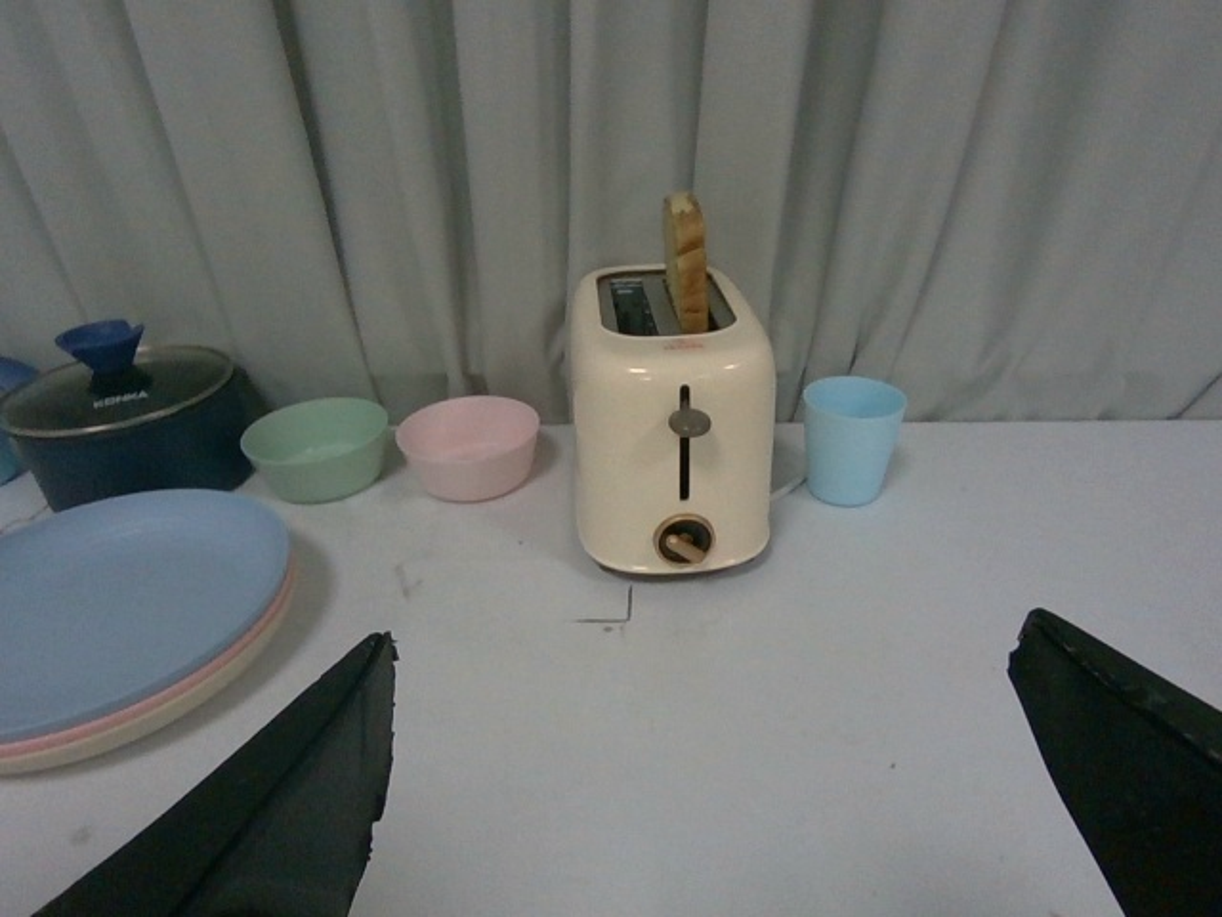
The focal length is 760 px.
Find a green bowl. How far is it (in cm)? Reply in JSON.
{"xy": [312, 440], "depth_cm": 67.4}
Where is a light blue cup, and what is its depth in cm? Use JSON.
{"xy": [837, 440], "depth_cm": 56.6}
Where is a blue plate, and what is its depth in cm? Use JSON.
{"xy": [128, 591], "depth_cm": 51.3}
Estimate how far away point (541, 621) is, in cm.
48.5
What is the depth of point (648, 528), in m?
0.486
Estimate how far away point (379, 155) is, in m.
0.580
